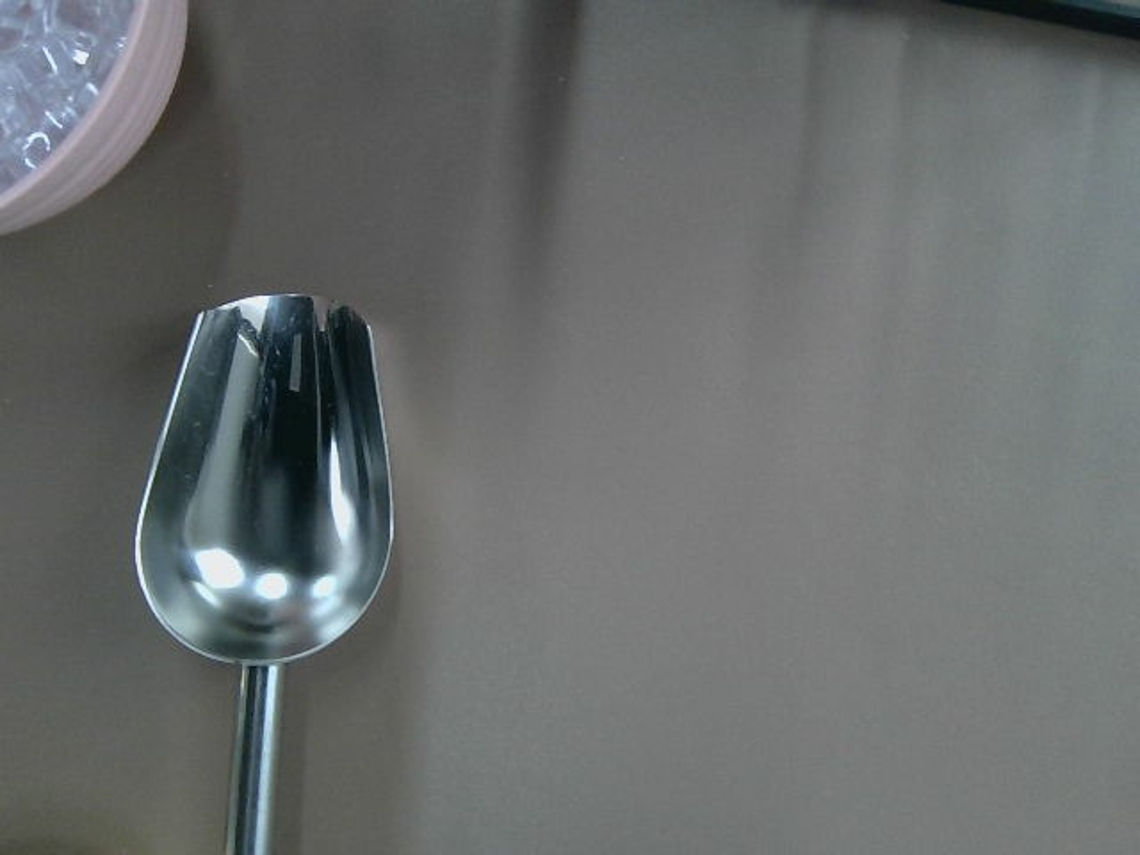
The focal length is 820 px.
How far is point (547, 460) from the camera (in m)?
0.351
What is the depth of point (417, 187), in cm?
34.2
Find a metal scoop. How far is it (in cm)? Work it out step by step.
Position in the image: (262, 542)
Endpoints: (136, 541), (370, 600)
Apparent span = sqrt((370 - 136)**2 + (600 - 541)**2) = 241 px
True span ~ 9.0 cm
Depth = focal length * true span / apparent span = 820 * 9.0 / 241 = 30.6 cm
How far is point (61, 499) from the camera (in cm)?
34.5
